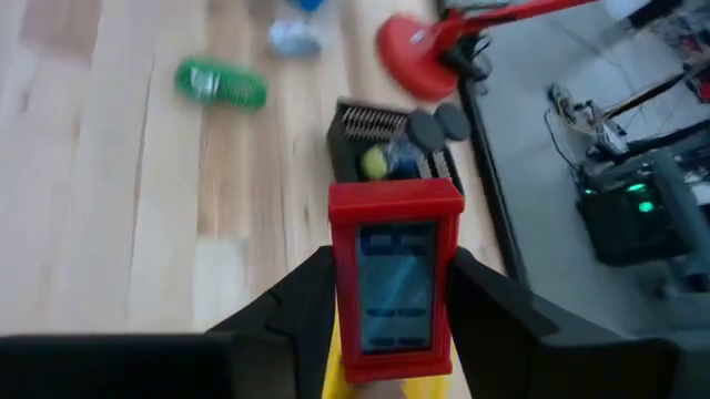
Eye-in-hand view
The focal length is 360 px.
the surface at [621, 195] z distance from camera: 101.4 inches.
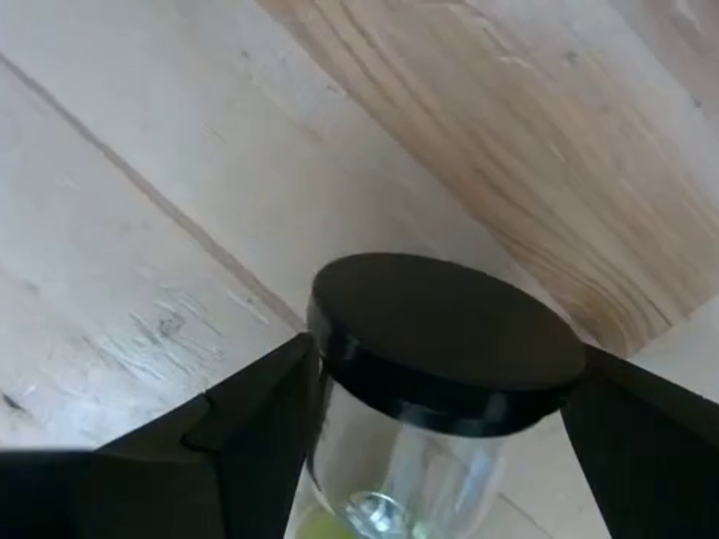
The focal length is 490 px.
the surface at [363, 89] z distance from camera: 3.7 inches.
